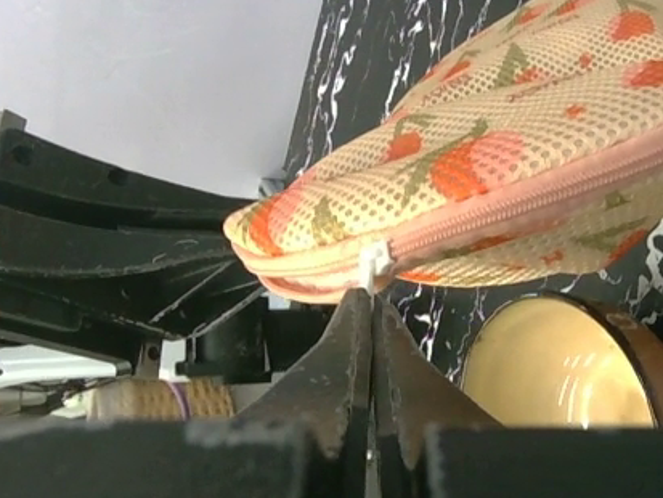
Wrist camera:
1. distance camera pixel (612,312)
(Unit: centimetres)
27.3 centimetres
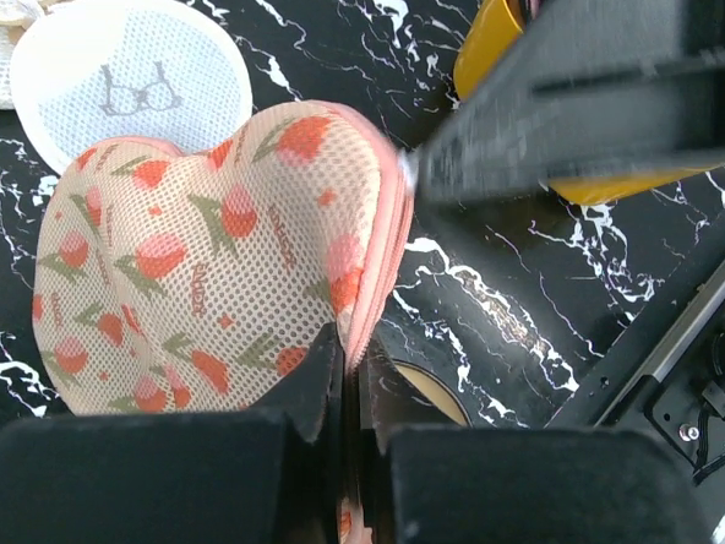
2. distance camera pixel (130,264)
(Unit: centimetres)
21.6 centimetres
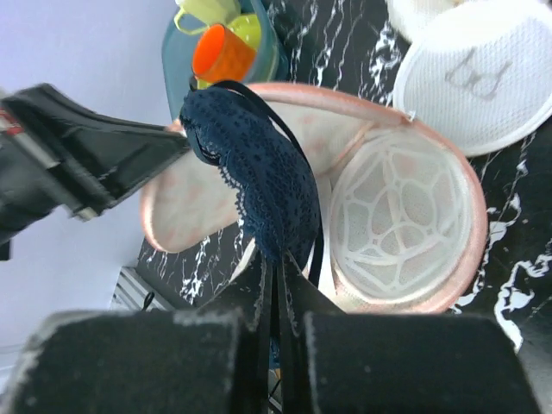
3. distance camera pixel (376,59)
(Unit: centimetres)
44.1 centimetres
